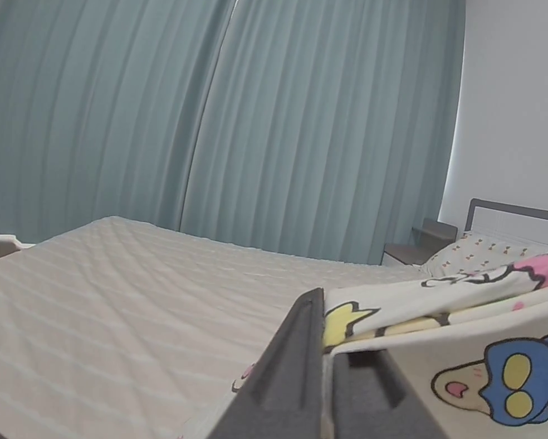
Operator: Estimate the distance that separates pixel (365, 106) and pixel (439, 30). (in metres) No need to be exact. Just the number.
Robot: 0.9
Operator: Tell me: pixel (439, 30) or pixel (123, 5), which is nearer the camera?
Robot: pixel (123, 5)
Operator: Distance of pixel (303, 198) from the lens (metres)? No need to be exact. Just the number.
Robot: 1.7
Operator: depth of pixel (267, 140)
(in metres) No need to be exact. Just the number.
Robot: 1.6
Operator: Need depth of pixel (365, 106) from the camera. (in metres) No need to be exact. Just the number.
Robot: 1.6
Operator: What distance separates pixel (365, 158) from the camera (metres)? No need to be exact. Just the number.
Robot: 1.7
